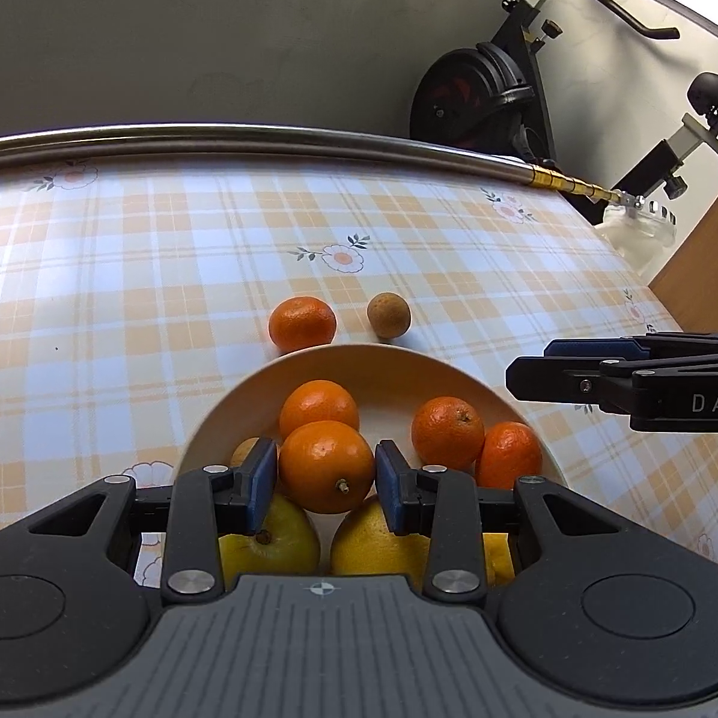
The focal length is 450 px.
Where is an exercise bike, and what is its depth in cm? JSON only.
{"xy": [480, 98], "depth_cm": 105.3}
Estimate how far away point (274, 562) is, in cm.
12.9
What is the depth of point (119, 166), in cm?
32.6
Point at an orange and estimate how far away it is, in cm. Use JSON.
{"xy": [326, 464], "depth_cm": 13.6}
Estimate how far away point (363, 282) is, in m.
0.303
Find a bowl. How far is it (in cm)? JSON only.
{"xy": [390, 380], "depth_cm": 23.3}
